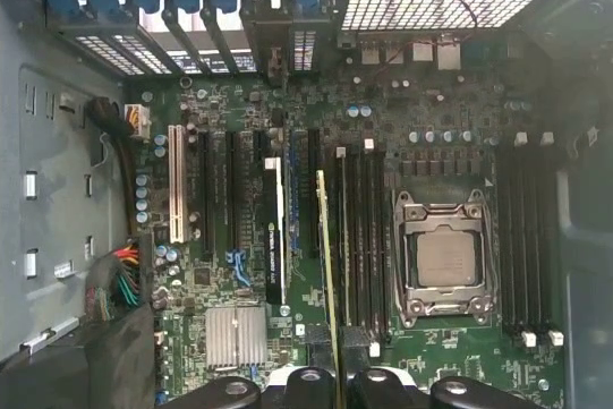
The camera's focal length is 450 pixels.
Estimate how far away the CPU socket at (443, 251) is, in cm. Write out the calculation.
Physical span ≈ 8.2 cm
Edge pixels: (442, 204), (445, 314)
Span in pixels = √((445 − 442)² + (314 − 204)²) = 110 px
Distance from the camera = focal length × physical span / span in pixels = 450 × 8.2 / 110 = 33.5 cm
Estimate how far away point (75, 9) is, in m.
0.229
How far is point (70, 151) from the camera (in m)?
0.258
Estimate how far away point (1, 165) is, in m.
0.197
